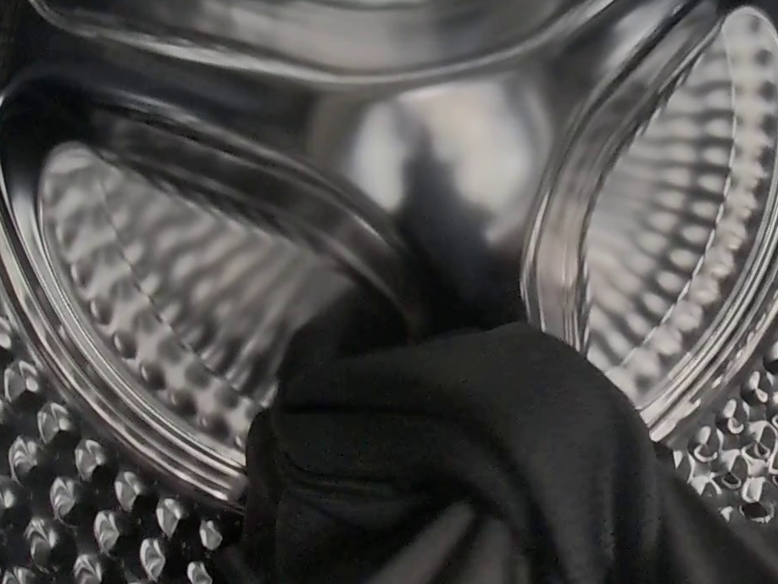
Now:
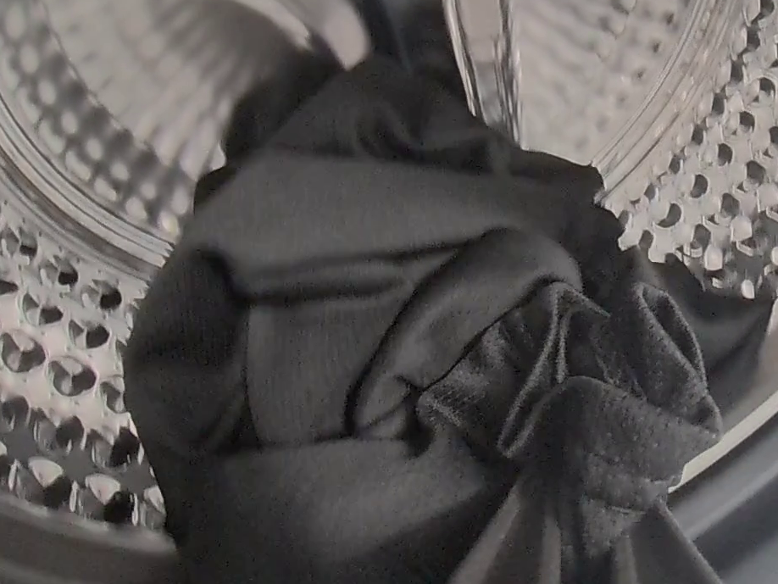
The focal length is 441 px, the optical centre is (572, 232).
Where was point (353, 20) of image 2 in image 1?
[425, 298]
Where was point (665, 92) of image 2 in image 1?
[731, 334]
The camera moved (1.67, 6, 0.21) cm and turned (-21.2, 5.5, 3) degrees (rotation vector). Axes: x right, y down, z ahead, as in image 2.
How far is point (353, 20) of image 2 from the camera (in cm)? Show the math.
Match in image 1: (425, 298)
Lens distortion: too large to triangulate
Estimated depth ≈ 17.5 cm
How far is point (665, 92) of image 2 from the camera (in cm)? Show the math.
Match in image 1: (731, 334)
Lens distortion: too large to triangulate
Estimated depth ≈ 34.1 cm
